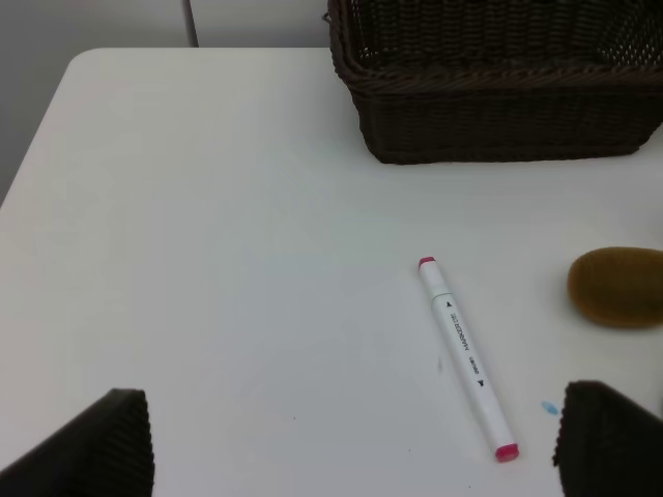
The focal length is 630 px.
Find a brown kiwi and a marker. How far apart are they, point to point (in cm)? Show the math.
Brown kiwi: at (615, 282), depth ≈ 43.1 cm
Marker: at (459, 341), depth ≈ 41.3 cm
Gap in the image plane ≈ 11.5 cm
Depth gap = 43.1 − 41.3 = 1.8 cm
Total distance = √(gap in the image plane² + depth gap²) = √(11.5² + 1.8²) = 11.6 cm
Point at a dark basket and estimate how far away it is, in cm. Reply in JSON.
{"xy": [452, 80], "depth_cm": 46.3}
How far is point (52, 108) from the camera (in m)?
0.61
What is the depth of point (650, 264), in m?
0.44
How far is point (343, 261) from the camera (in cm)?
47.8
